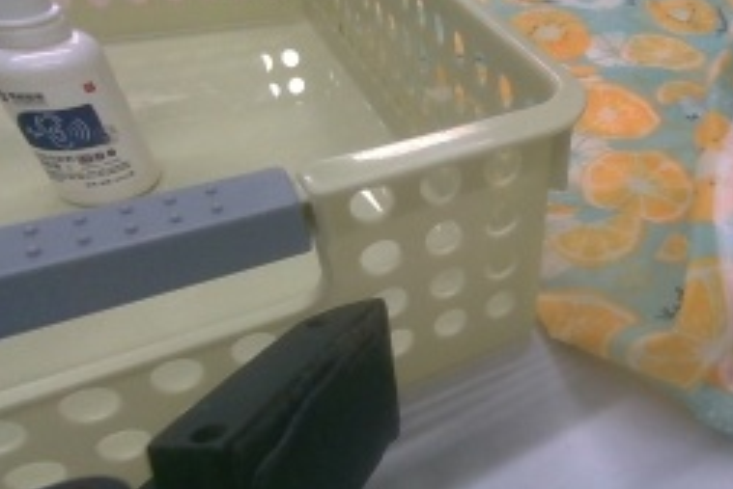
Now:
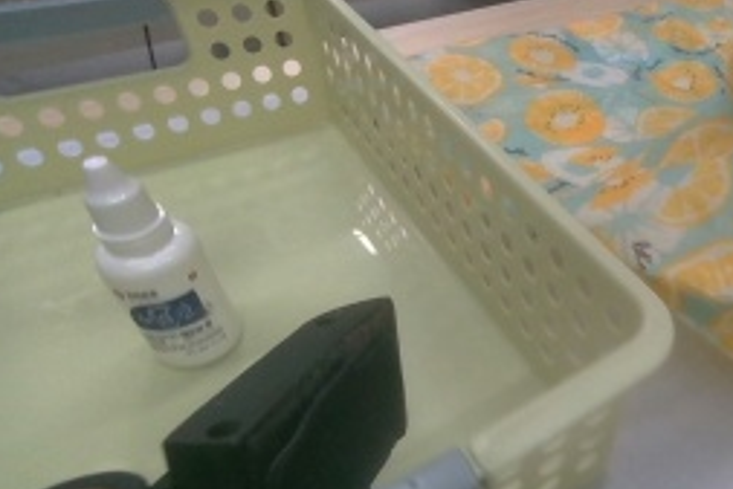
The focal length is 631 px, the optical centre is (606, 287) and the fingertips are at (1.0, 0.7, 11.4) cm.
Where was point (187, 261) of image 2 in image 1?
[84, 70]
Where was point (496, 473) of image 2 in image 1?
[325, 200]
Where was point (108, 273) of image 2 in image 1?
out of view
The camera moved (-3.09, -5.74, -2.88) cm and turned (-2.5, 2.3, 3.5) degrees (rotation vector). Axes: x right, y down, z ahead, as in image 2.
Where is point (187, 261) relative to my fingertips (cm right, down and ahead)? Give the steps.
In image 1: (84, 70)
Lens distortion: small
Without the rotation = (84, 70) rotated by (2.5, -2.3, -3.5) degrees = (17, 65)
Shift in y = 65 - 261 = -196 px
Pixels from centre = 65 - 287 = -222 px
Depth = (focal length * move down - pixels from centre * move ahead) / shift = (631 * (-5.74) - (-222) * (-2.88)) / (-196) = (-3621.94 - 639.36) / (-196) = -4261.3 / (-196) = 21.7 cm
Right of the camera = (x - centre x) * depth / focal length = (187 - 606) * 21.7 / 631 = -14.4 cm
Down from the camera = (y - centre y) * depth / focal length = (261 - 287) * 21.7 / 631 = -0.9 cm
Offset = (right, down, depth) - fingertips = (-14.4, -0.9, 21.7) - (1.0, 0.7, 11.4) = (-15.4, -1.6, 10.3) cm
If I closed now, would that point be between the fingertips? no
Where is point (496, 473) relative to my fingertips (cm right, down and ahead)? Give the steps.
In image 1: (325, 200)
Lens distortion: small
Without the rotation = (325, 200) rotated by (2.5, -2.3, -3.5) degrees = (286, 188)
Shift in y = 188 - 473 = -285 px
Pixels from centre = 188 - 287 = -99 px
Depth = (focal length * move down - pixels from centre * move ahead) / shift = (631 * (-5.74) - (-99) * (-2.88)) / (-285) = (-3621.94 - 285.12) / (-285) = -3907.06 / (-285) = 13.7 cm
Right of the camera = (x - centre x) * depth / focal length = (496 - 606) * 13.7 / 631 = -2.4 cm
Down from the camera = (y - centre y) * depth / focal length = (473 - 287) * 13.7 / 631 = 4.0 cm
Offset = (right, down, depth) - fingertips = (-2.4, 4.0, 13.7) - (1.0, 0.7, 11.4) = (-3.4, 3.3, 2.3) cm
If I closed now, would that point be between the fingertips? no
